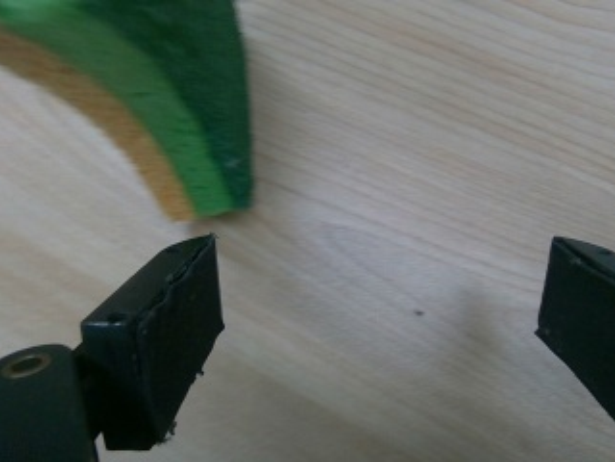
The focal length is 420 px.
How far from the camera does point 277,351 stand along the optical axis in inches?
4.88

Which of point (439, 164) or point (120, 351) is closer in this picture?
point (120, 351)

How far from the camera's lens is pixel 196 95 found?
10.3 centimetres

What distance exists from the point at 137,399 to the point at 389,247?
0.273 feet

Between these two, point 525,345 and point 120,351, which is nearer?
point 120,351

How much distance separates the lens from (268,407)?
0.394 feet

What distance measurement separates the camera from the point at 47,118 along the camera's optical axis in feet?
0.50

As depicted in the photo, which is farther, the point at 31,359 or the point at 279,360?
the point at 279,360

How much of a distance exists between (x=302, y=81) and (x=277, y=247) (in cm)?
6.0

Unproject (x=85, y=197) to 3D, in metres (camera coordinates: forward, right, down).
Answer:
(0.143, -0.072, -0.011)

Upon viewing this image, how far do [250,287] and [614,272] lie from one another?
0.309 feet

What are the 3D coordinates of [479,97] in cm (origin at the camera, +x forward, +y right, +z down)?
(14.0, 6.0, -4.6)

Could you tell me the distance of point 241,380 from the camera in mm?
123

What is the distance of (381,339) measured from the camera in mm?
122

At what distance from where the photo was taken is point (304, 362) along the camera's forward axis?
0.401 ft

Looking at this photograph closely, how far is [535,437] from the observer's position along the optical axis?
110mm

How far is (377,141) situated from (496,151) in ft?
0.13

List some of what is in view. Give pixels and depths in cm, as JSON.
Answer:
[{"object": "sponge", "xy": [158, 95], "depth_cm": 9.6}]
